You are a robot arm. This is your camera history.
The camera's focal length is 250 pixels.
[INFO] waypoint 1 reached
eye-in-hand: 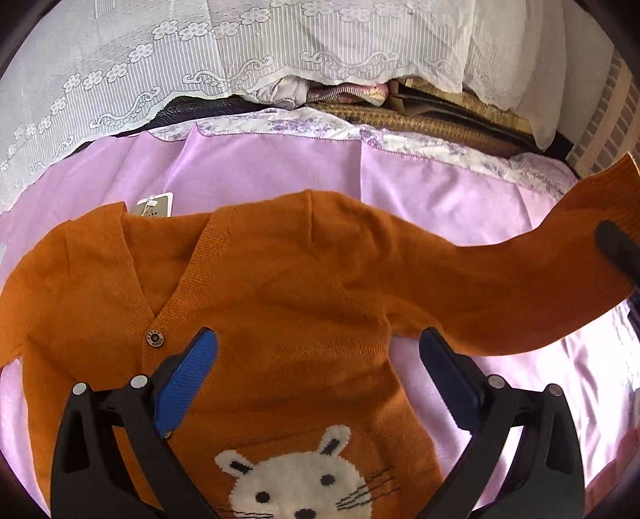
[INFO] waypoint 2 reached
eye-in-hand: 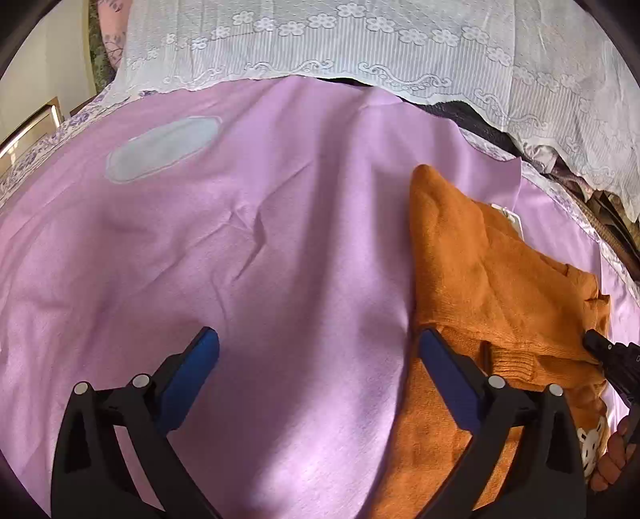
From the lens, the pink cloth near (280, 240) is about 15.1 cm away.
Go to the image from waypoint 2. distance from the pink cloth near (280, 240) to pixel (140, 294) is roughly 9.5 cm
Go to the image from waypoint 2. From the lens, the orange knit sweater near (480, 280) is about 13.8 cm away.
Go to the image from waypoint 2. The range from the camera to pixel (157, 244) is 14.0 cm.
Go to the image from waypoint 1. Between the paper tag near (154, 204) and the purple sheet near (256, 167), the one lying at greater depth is the purple sheet.
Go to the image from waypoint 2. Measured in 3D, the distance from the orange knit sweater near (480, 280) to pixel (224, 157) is 23.0 cm.
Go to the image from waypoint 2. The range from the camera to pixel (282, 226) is 15.8 cm.
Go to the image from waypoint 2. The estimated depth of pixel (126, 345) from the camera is 10.0 cm.
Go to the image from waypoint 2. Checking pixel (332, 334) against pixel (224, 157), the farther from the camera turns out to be pixel (224, 157).
